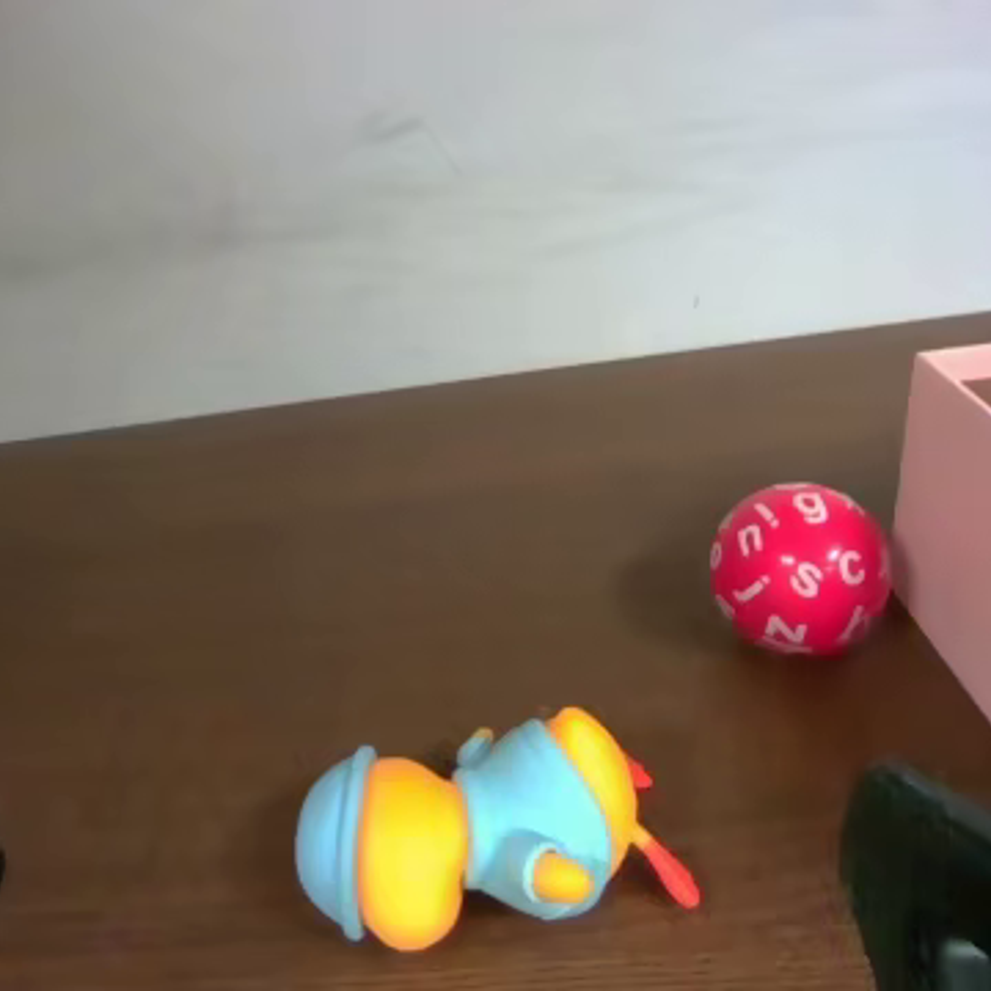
### If I nudge the red numbered ball horizontally to increase its separation from the gripper, does it move right or left?
right

### If a horizontal line sweeps up the photo from its bottom edge, which would it touch first, the duck toy or the red numbered ball?
the duck toy

### Suppose you tipped the photo onto its side so its top edge faced right. Which of the red numbered ball or the duck toy would sit nearer the left edge?
the duck toy

### From the camera's view, which way should the duck toy not be slid if it is meant to get closer to the red numbered ball sideways: left or right?
left

